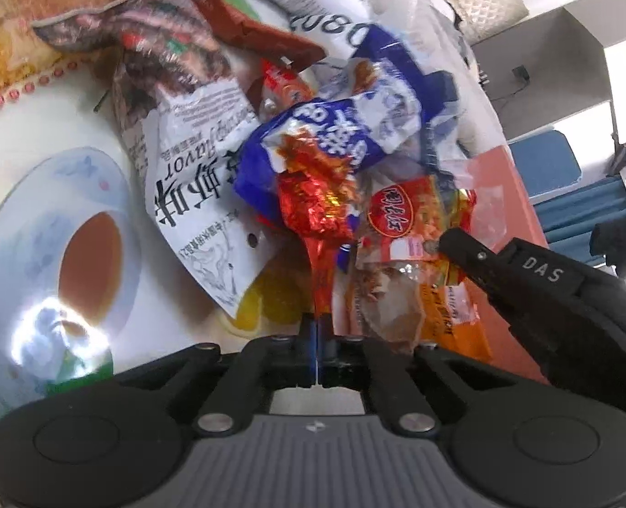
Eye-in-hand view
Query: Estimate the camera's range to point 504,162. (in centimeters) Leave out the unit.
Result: 27.5
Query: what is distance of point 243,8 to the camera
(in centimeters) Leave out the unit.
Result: 22.5
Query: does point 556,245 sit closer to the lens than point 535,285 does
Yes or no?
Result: No
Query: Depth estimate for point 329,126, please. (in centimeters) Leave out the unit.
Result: 18.4
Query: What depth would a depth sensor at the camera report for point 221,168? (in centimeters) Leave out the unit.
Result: 14.9
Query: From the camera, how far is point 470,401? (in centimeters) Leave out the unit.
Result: 6.3
